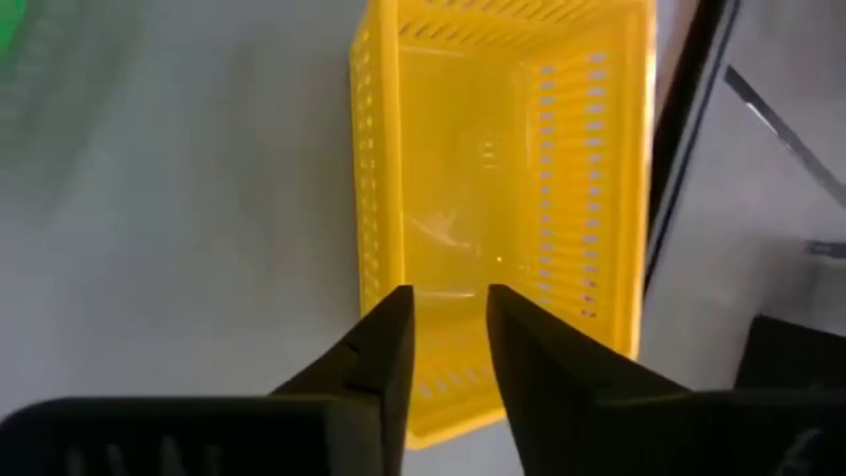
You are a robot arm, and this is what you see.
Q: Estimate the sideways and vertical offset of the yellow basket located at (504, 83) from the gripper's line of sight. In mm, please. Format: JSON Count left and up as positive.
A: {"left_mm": -32, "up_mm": 52}
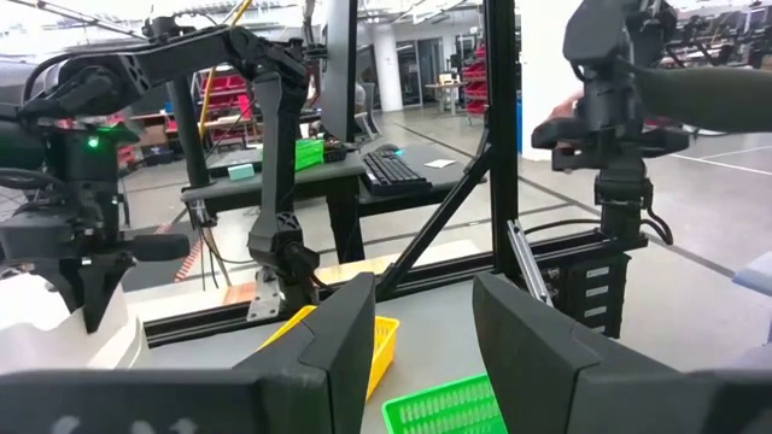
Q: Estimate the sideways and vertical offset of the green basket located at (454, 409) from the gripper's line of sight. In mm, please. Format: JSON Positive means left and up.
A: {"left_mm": -55, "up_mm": -261}
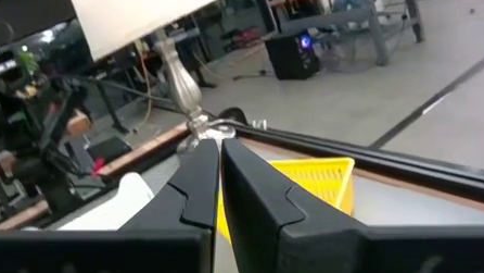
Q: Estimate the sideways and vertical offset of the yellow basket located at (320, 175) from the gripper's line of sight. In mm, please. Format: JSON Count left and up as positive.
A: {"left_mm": -133, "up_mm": -165}
